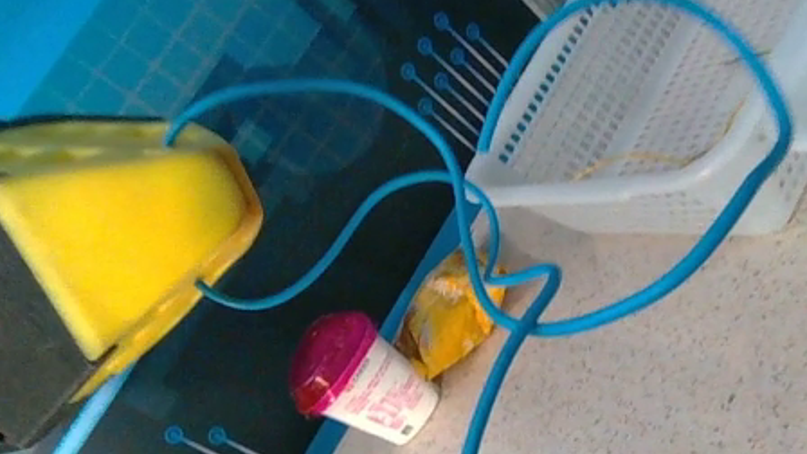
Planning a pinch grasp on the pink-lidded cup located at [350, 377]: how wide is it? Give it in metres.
0.076 m
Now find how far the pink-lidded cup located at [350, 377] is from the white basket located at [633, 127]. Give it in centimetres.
31.8 cm
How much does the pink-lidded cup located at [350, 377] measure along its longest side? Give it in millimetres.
127 mm
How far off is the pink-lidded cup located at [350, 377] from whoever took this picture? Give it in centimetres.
56.0 cm
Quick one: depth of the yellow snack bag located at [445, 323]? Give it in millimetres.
599 mm
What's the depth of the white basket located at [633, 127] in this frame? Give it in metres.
0.602 m
